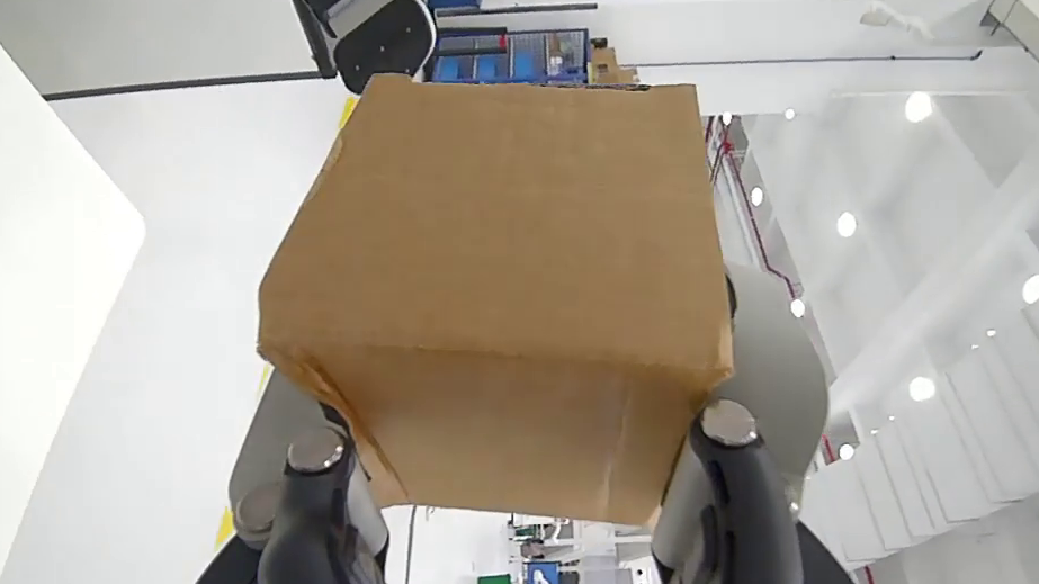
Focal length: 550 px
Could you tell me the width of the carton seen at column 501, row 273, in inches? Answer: 3.1 in
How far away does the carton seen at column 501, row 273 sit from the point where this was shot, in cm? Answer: 9.2 cm
